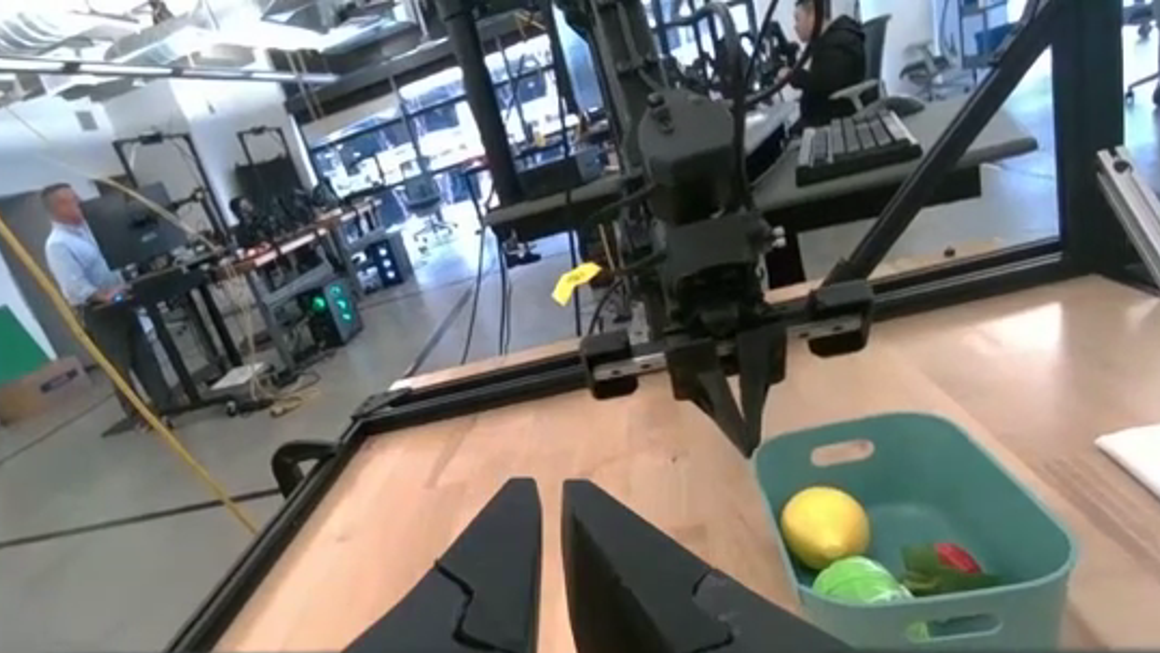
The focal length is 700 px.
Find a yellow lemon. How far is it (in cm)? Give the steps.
Position in the image: (822, 513)
Opposite edges: (784, 540), (863, 509)
Apparent size = sqrt((863 - 784)**2 + (540 - 509)**2) = 85 px
Physical size ~ 4.1 cm
Depth = focal length * physical size / apparent size = 700 * 4.1 / 85 = 33.8 cm
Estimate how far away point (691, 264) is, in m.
0.423
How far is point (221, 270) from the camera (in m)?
4.281
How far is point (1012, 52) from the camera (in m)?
0.566
